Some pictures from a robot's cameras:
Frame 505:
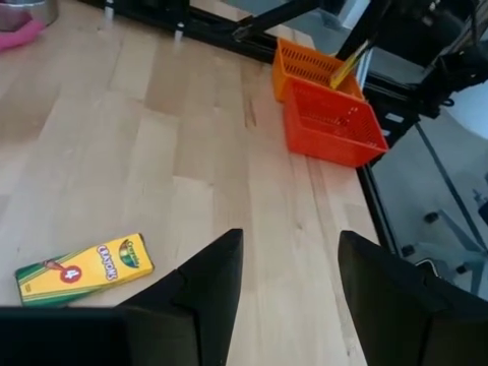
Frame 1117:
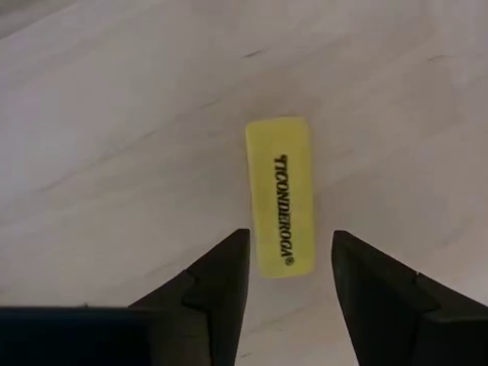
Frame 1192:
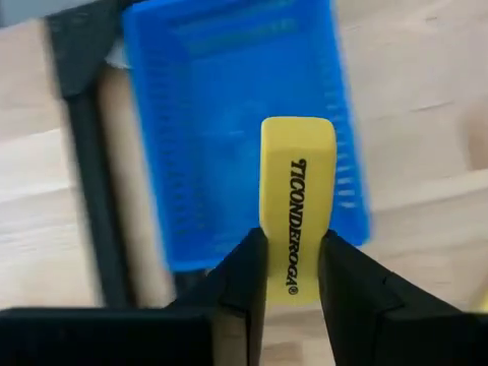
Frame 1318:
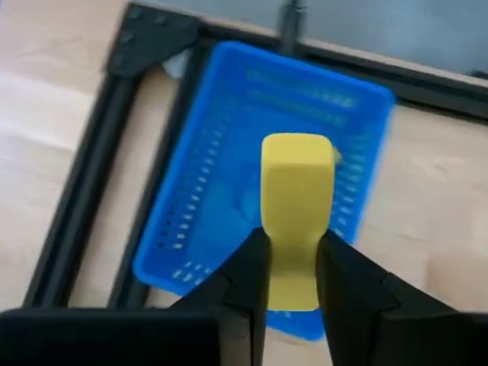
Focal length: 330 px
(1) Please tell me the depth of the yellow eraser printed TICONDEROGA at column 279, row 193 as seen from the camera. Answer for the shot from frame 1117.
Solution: 0.122 meters
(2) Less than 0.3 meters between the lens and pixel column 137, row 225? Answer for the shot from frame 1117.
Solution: Yep
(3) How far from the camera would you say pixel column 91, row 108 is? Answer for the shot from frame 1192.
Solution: 0.245 meters
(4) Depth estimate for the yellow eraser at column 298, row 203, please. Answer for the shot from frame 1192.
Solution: 0.088 meters
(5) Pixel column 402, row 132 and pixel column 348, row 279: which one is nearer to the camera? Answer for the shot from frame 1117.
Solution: Pixel column 348, row 279
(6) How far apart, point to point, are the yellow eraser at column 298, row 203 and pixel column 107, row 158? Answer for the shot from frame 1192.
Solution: 0.200 meters
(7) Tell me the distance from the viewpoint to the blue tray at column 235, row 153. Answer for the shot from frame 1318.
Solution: 0.254 meters
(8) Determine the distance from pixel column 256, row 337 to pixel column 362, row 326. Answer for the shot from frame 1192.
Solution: 0.027 meters
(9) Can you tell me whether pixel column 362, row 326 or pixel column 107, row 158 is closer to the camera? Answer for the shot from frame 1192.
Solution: Pixel column 362, row 326
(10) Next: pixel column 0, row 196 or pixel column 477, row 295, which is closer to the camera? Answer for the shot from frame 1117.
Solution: Pixel column 0, row 196
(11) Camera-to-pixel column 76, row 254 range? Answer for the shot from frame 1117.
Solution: 0.131 meters
